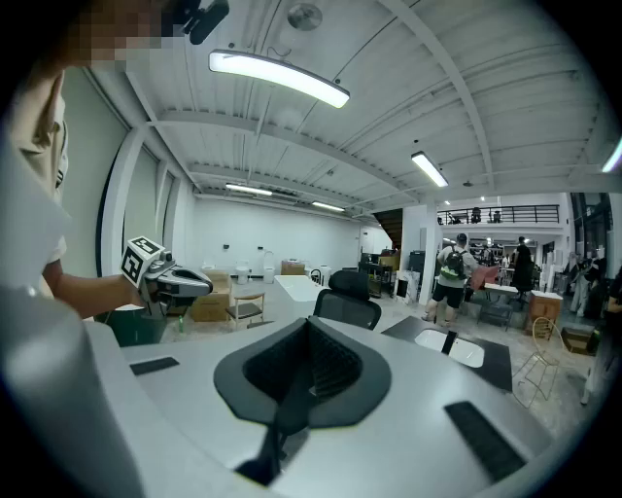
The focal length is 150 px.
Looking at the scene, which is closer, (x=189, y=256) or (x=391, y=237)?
(x=189, y=256)

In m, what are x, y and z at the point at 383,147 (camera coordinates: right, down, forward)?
(1.164, -1.603, 1.942)

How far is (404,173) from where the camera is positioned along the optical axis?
8.453 ft

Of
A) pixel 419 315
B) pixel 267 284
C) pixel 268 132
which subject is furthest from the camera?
pixel 267 284

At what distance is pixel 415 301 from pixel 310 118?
14.668 ft

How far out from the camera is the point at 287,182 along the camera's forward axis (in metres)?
3.623

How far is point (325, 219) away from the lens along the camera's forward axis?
19.079 feet

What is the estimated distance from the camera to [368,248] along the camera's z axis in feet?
19.489

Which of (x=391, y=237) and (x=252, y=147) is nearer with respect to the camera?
(x=252, y=147)

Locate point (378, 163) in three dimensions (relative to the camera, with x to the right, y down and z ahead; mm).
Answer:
(1303, -1605, 2449)

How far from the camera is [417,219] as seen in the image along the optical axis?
4.246 m

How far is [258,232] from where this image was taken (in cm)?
487.8

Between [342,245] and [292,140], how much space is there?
4.853 meters

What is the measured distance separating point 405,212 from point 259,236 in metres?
4.807

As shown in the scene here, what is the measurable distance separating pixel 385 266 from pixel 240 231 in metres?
4.714

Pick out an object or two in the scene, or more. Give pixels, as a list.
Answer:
- table (505,366)

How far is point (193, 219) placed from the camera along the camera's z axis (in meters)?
3.985

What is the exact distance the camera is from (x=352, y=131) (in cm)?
173.0
